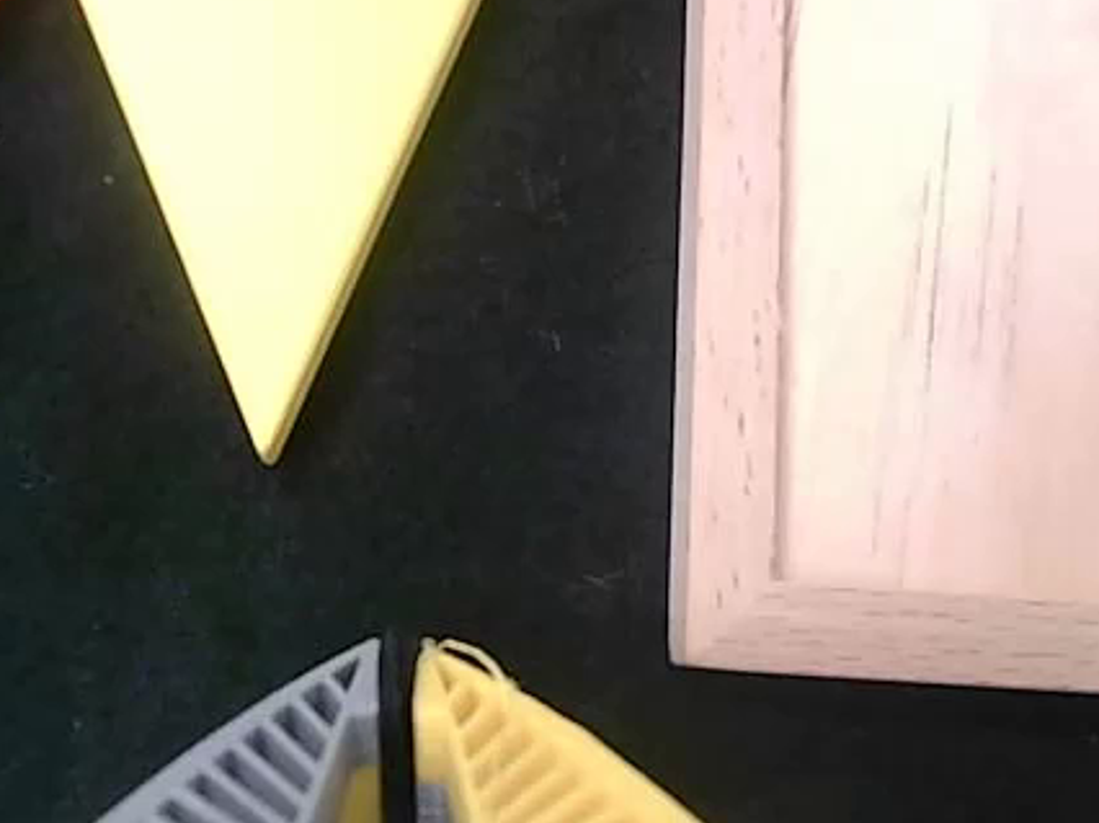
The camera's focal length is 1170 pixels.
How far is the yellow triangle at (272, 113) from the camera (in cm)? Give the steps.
Actual size ≈ 4.2 cm
Endpoints: (90, 33), (404, 172)
Apparent size = √((404 - 90)² + (172 - 33)²) = 343 px
Depth = focal length × actual size / apparent size = 1170 × 4.2 / 343 = 14.3 cm
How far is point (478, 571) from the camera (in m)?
0.139
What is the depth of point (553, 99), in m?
0.146
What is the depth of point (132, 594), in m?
0.138
